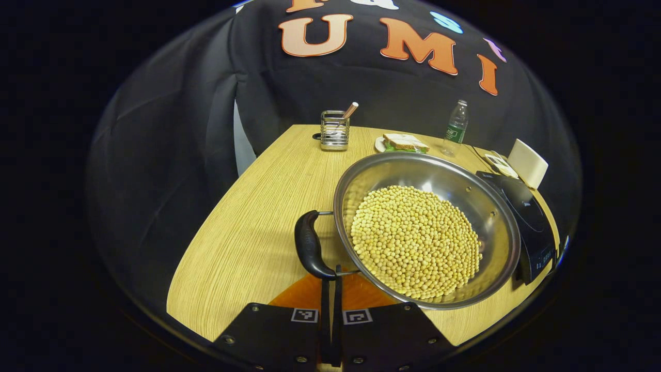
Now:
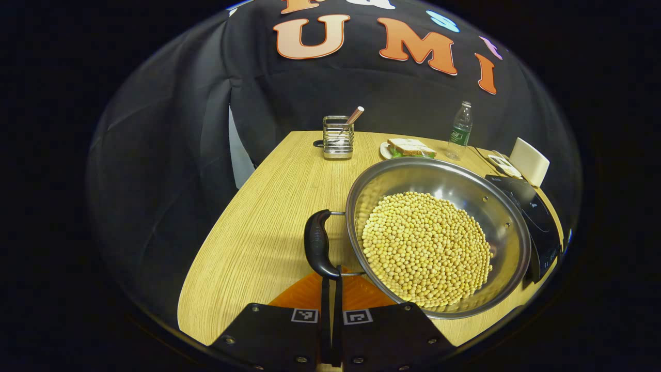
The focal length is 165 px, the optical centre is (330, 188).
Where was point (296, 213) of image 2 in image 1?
[290, 196]
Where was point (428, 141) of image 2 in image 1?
[424, 138]
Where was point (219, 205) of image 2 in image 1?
[221, 194]
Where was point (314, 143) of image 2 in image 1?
[313, 136]
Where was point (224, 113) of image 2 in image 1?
[229, 106]
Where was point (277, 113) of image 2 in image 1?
[281, 107]
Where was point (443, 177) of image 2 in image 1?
[432, 172]
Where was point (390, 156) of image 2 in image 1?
[384, 149]
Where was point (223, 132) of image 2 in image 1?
[228, 124]
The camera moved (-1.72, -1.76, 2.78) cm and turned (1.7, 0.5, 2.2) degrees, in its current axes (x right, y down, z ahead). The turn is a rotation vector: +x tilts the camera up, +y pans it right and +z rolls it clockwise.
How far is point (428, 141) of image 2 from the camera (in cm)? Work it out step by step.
In image 1: (424, 138)
Lens distortion: too large to triangulate
Estimated depth: about 53.9 cm
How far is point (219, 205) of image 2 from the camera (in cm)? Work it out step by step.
In image 1: (221, 194)
Lens distortion: too large to triangulate
Estimated depth: about 58.6 cm
